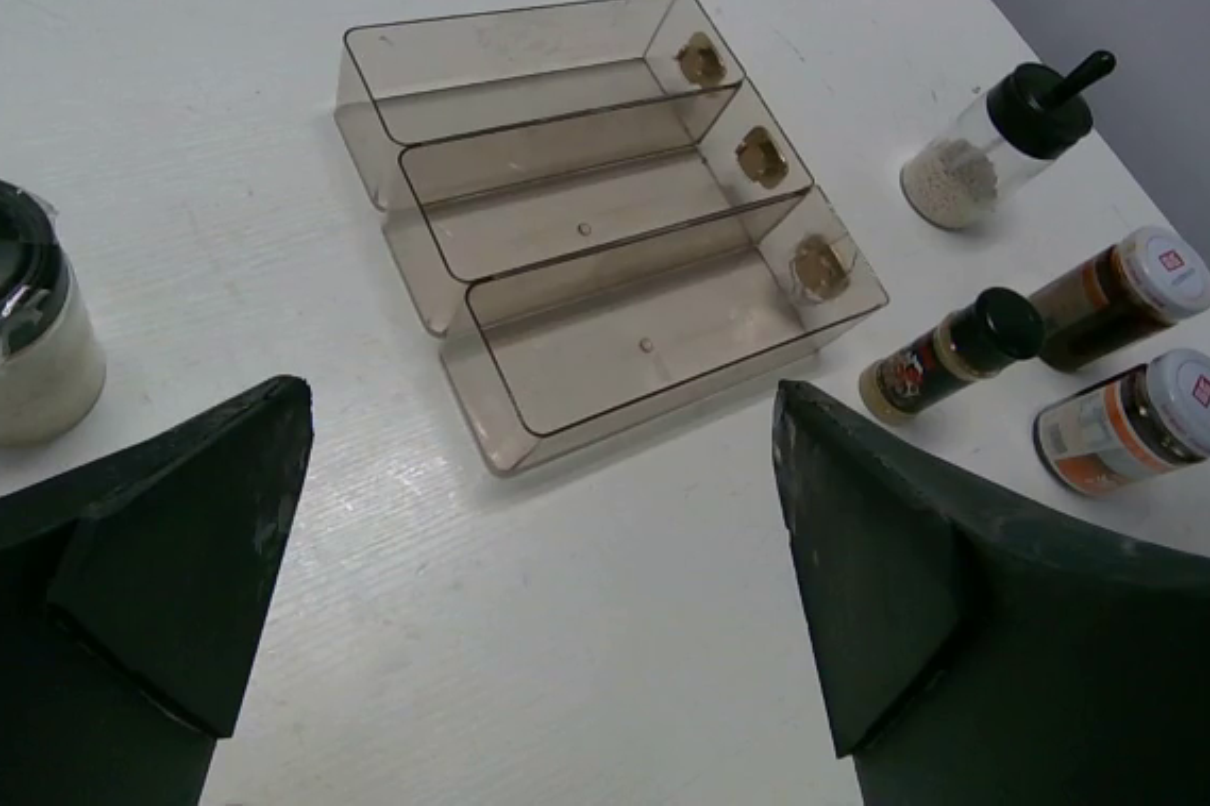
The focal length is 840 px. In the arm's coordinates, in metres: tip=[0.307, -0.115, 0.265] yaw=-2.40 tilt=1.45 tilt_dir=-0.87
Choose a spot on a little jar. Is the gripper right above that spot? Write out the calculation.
Little jar: at (3, 358)
Where the gripper would land: (360, 640)
Error right in the picture ~ -0.139 m
Error up in the picture ~ 0.065 m
Picture right, in the arm's axes = (cos(yaw), sin(yaw)) = (cos(-2.40), sin(-2.40)) = (-0.737, -0.675)
Picture up, in the arm's axes = (-sin(yaw), cos(yaw)) = (0.675, -0.737)
Move = error right * picture right + error up * picture up = -0.139 * (-0.737, -0.675) + 0.065 * (0.675, -0.737) = (0.146, 0.046) m
Goal = tip + move = (0.307, -0.115) + (0.146, 0.046) = (0.453, -0.069) m
Distance to move = sqrt(0.146**2 + 0.046**2) = 0.153 m
Lined up (within 0.02 m)? 0.153 >= 0.02, so no
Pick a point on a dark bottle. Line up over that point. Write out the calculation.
Dark bottle: at (996, 332)
Where the gripper would land: (360, 640)
Error right in the picture ~ 0.280 m
Error up in the picture ~ 0.146 m
Picture right, in the arm's axes = (cos(yaw), sin(yaw)) = (cos(-2.40), sin(-2.40)) = (-0.737, -0.675)
Picture up, in the arm's axes = (-sin(yaw), cos(yaw)) = (0.675, -0.737)
Move = error right * picture right + error up * picture up = 0.280 * (-0.737, -0.675) + 0.146 * (0.675, -0.737) = (-0.108, -0.297) m
Goal = tip + move = (0.307, -0.115) + (-0.108, -0.297) = (0.199, -0.412) m
Distance to move = sqrt((-0.108)**2 + (-0.297)**2) = 0.316 m
Lined up already (within 0.02 m)? 0.316 >= 0.02, so no
